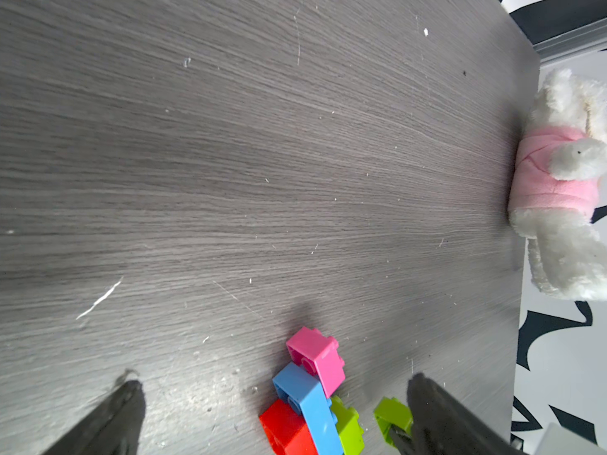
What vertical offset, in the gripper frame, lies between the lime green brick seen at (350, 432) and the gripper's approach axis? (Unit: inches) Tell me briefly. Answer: I'd say 4.5 inches down.
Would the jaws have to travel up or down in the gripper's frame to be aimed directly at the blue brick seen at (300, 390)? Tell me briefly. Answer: You'd move down.
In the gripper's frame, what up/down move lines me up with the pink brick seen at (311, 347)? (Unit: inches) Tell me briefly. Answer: The gripper should go 2.3 inches down.
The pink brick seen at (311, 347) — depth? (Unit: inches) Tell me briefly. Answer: About 7.4 inches.
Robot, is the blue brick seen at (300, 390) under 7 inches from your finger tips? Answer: yes
